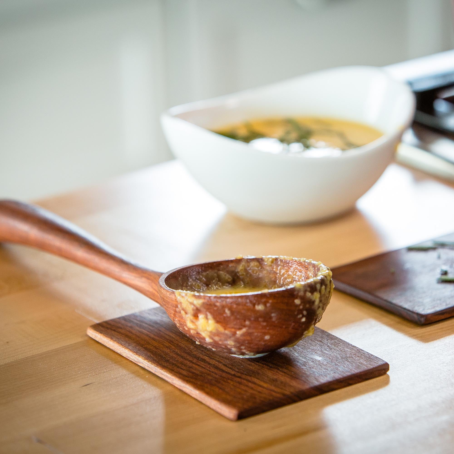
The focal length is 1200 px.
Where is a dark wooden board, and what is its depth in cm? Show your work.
Location: (234, 372)
Endpoints: (87, 331), (383, 374)
Size in the image = √((383 − 87)² + (374 − 331)²) = 299 px
True size ≈ 17.8 cm
Distance from the camera = focal length × true size / size in the image = 1200 × 17.8 / 299 = 71.4 cm
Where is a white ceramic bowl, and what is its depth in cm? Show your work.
Location: (292, 172)
Endpoints: (186, 164), (410, 119)
Size in the image = √((410 − 186)² + (164 − 119)²) = 228 px
True size ≈ 17.1 cm
Distance from the camera = focal length × true size / size in the image = 1200 × 17.1 / 228 = 90.0 cm
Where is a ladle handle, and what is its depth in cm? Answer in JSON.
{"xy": [58, 241], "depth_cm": 82.2}
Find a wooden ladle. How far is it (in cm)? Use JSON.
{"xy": [184, 284], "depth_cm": 73.3}
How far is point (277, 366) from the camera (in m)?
0.711
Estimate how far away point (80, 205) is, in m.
0.958
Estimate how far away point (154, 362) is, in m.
0.716
